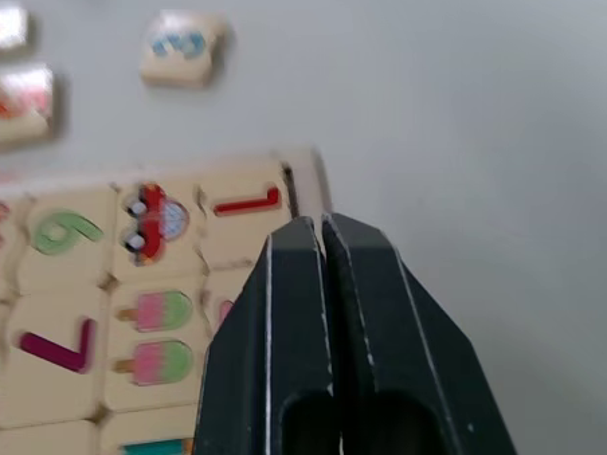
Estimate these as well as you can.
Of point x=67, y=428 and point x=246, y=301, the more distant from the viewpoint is point x=67, y=428.
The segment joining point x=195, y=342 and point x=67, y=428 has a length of 1.4 in.
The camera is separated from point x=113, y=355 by 5.3 in.
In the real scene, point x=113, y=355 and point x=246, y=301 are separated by 3.1 in, point to point.
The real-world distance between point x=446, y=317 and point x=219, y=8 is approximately 7.3 in.
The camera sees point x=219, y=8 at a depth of 8.4 in.
